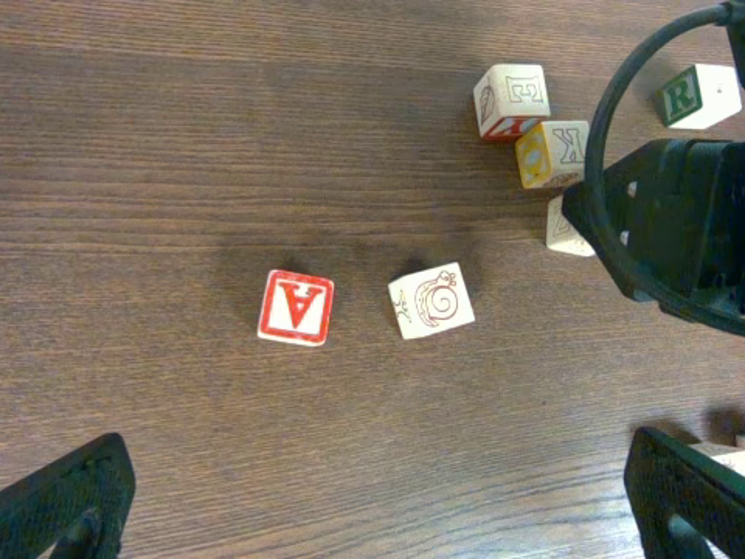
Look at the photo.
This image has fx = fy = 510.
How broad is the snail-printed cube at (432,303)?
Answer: 3.6 centimeters
